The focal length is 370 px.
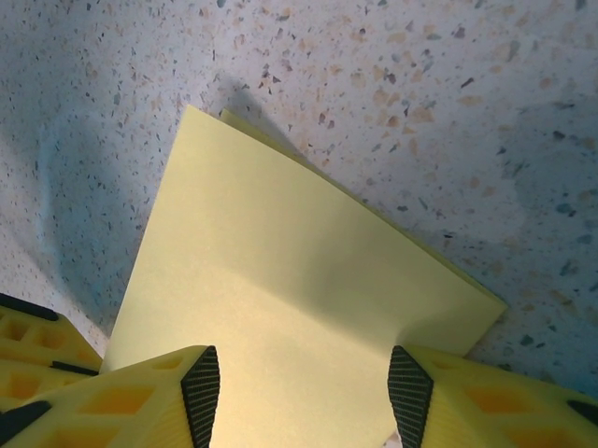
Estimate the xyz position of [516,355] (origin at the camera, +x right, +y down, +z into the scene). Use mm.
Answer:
(46, 27, 78)

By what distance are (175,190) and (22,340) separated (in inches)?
3.28

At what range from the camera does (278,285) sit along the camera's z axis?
0.354ft

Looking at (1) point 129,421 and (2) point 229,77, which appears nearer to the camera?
(1) point 129,421

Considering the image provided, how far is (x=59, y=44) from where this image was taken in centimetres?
16.1

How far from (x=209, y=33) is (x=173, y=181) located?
4.9 cm

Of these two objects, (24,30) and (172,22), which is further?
(24,30)

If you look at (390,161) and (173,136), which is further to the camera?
(173,136)

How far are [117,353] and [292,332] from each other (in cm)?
9.8

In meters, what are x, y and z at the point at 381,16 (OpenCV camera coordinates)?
(0.018, -0.048, 0.082)

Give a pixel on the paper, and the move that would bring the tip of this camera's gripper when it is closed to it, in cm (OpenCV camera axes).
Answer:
[299, 271], offset (-0.2, -2.2, 1.0)

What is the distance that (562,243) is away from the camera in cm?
7.0

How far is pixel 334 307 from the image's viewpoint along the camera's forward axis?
9.9 cm

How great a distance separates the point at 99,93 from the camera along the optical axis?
0.490 feet

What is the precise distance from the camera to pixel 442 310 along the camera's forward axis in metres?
0.08

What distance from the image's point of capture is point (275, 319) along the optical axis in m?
0.11

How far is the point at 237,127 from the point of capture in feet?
0.36

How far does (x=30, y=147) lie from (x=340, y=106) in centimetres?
18.7
